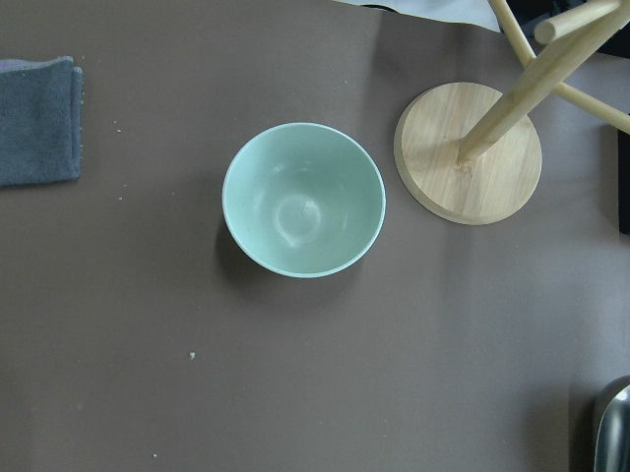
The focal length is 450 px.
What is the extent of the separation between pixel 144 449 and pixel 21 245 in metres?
0.20

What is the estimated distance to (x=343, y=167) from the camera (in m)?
0.40

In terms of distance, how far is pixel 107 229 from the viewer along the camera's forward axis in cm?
40.7

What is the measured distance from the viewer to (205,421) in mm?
377

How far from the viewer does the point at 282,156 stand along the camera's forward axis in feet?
1.32

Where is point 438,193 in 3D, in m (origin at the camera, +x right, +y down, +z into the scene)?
(0.117, -0.039, 0.434)

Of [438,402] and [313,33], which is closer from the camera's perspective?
[438,402]

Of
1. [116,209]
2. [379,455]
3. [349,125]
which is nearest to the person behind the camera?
[379,455]

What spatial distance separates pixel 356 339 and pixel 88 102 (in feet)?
1.11

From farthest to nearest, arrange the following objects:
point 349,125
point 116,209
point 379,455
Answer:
1. point 349,125
2. point 116,209
3. point 379,455

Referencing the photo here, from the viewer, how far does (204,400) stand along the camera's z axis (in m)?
0.38

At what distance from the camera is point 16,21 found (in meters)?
0.45

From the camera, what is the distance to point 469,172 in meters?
0.44

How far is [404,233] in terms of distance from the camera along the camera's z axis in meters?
0.43

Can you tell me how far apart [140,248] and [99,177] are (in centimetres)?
7.8

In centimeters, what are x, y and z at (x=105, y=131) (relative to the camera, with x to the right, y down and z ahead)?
(-19.8, -9.8, 42.9)

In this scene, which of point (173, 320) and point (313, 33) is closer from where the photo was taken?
point (173, 320)

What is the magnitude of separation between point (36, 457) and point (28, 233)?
18.6cm

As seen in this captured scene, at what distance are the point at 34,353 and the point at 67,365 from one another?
29 mm

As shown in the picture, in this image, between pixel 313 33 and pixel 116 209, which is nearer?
pixel 116 209

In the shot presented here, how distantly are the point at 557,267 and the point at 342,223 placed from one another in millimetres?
216

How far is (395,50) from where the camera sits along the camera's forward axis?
1.575 feet

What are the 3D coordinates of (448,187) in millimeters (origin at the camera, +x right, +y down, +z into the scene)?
(127, -45, 436)
